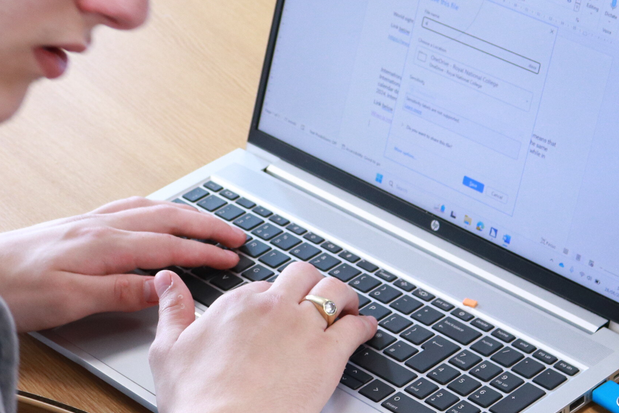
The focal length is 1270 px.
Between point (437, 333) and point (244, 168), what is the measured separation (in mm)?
238

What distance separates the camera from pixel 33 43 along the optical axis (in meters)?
0.65

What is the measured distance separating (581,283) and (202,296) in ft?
0.85

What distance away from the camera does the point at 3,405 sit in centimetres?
64

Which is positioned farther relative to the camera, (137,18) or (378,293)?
(378,293)

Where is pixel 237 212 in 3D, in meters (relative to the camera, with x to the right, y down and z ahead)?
(-0.05, 0.00, 0.95)

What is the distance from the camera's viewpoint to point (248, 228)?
943 millimetres

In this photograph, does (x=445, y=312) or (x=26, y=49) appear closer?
(x=26, y=49)

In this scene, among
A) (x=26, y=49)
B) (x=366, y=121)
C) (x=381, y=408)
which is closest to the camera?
(x=26, y=49)

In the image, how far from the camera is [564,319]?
855mm

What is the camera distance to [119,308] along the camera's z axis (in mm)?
859

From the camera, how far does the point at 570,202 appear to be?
2.77 feet

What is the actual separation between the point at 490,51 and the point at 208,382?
0.97 ft

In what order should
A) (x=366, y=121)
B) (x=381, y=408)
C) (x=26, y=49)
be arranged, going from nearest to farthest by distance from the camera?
(x=26, y=49) < (x=381, y=408) < (x=366, y=121)

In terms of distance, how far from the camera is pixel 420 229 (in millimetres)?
925

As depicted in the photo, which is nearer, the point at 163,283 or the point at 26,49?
the point at 26,49

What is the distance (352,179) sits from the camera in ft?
3.14

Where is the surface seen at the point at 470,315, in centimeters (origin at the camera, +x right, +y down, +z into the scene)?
(11, 7, 86)

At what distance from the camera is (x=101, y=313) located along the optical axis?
0.88 meters

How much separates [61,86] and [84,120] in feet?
0.18

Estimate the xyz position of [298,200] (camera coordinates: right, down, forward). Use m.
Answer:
(-0.01, 0.00, 0.97)

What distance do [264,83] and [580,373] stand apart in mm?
347

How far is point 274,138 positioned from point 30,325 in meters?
0.25
